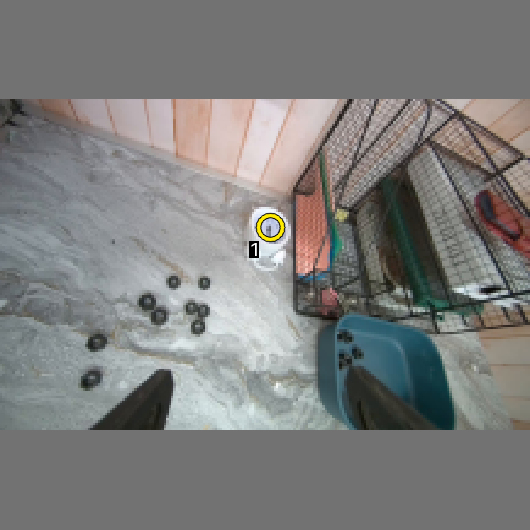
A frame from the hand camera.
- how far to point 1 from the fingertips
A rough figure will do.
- approximately 30 centimetres
